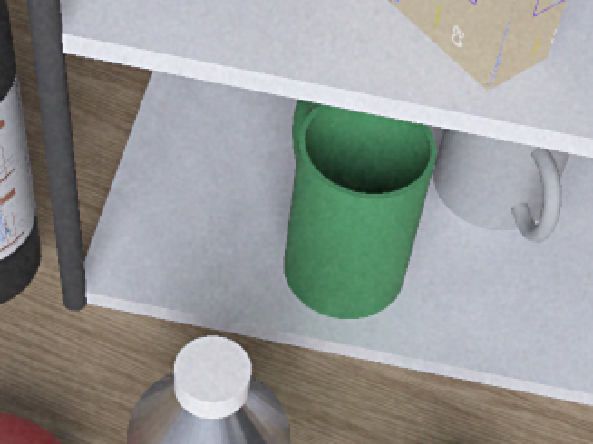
Please estimate how far the mug near (x=345, y=227) lies from pixel (x=347, y=131). In inches, please. Leave out the unit.
Answer: 2.6
Check whether the distance from the camera to the mug near (x=345, y=227) is below 20 inches. Yes or no?
Answer: No.
Report the point-to-point distance between pixel (x=398, y=160) and pixel (x=554, y=216). In inches, please. Leave out the unit.
Answer: 3.6
Find the depth of pixel (x=554, y=216). In inches, please. Leave out the unit.
Answer: 27.4
Compare the depth of pixel (x=421, y=58) and pixel (x=398, y=160). Which is farther?
Answer: pixel (x=398, y=160)
Find the depth of pixel (x=505, y=127). In inches, please. Leave out the unit.
Answer: 21.6
